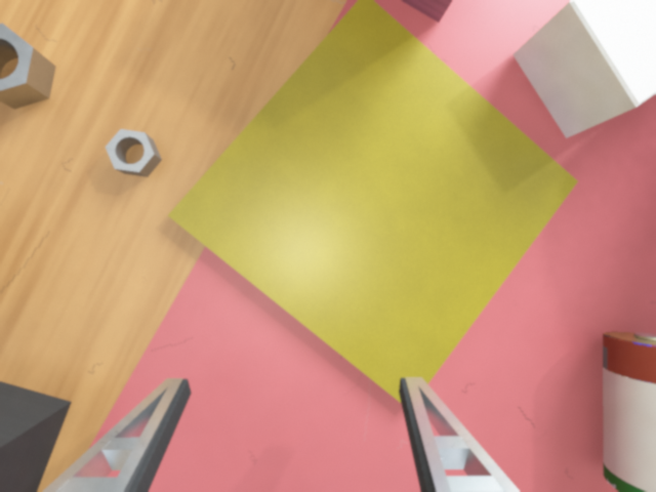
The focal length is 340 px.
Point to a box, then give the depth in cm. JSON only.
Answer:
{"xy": [592, 60], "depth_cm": 10.5}

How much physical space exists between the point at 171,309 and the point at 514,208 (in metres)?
0.124

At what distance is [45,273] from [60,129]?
4.7 cm

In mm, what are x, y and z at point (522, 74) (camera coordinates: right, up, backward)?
(74, 65, -129)

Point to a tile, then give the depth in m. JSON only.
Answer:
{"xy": [377, 199], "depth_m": 0.117}

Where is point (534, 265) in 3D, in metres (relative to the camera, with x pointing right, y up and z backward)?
(0.077, -0.007, -0.126)

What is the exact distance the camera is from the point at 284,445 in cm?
11.4

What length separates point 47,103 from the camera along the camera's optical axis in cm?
11.1

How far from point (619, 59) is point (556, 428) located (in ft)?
0.410

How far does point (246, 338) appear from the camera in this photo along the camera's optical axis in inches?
4.49

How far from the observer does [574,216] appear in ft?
0.421

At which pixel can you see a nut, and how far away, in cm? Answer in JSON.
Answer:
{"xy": [124, 145], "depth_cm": 11.0}

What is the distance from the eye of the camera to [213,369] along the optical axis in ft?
0.370

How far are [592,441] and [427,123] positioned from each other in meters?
0.132

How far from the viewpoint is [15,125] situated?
0.110 metres

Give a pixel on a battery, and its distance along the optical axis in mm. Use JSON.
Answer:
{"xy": [629, 411], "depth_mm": 109}

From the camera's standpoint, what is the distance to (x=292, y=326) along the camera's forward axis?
116 mm

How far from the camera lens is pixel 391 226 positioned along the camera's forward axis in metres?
0.118
